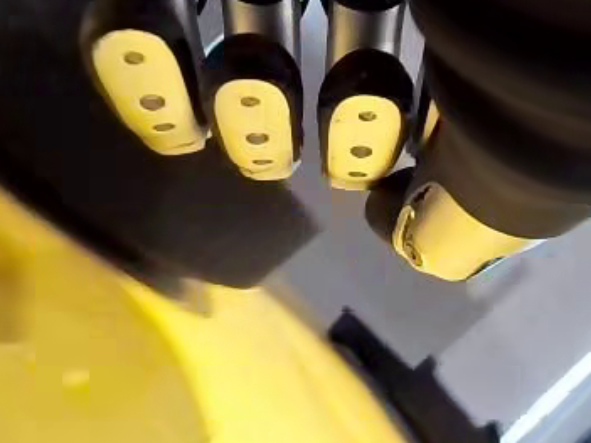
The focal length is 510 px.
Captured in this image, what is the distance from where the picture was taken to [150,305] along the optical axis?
0.453ft

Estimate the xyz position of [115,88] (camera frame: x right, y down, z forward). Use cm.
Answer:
(-3.6, -2.7, 10.9)

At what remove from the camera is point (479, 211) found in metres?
0.087

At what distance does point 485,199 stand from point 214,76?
0.060 meters

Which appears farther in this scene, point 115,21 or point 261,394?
point 261,394

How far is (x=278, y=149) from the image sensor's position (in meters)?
0.121

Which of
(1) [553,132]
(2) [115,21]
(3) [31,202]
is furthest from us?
(3) [31,202]

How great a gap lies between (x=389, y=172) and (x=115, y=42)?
6.7 centimetres

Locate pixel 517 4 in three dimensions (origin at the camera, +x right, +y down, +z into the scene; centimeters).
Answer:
(2.5, -2.5, 5.4)

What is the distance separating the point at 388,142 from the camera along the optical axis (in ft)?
0.363

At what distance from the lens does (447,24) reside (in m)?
0.060

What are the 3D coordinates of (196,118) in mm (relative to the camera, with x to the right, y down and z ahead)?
(-22, -24, 121)

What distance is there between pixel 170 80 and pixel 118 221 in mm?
56

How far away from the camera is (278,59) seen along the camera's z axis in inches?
4.09

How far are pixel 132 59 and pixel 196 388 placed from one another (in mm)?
73

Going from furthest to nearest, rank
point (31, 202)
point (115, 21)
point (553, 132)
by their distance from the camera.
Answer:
point (31, 202), point (115, 21), point (553, 132)

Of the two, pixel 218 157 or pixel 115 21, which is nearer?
pixel 115 21

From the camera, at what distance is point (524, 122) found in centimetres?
6.3

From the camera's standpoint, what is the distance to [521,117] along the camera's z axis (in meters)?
0.063

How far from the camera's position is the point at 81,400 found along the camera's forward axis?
91 mm

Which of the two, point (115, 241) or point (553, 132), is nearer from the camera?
point (553, 132)

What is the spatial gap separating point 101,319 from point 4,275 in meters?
0.021

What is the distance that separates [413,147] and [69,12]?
0.106 meters
